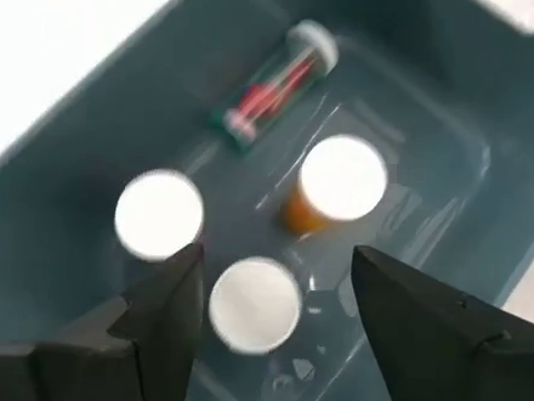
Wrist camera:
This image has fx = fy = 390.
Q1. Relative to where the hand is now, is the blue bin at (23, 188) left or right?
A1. From the hand's current position, the blue bin is to the left.

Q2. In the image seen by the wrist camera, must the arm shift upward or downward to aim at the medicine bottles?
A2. For pointing at the medicine bottles, the required shift in the wrist image is down.

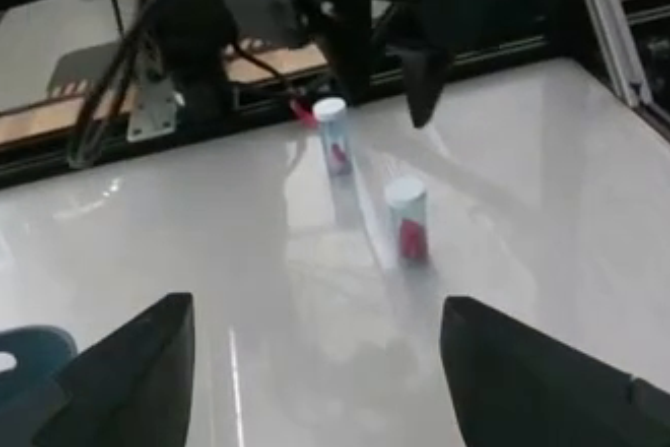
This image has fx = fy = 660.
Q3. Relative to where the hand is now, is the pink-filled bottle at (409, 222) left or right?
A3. From the hand's current position, the pink-filled bottle at (409, 222) is to the right.

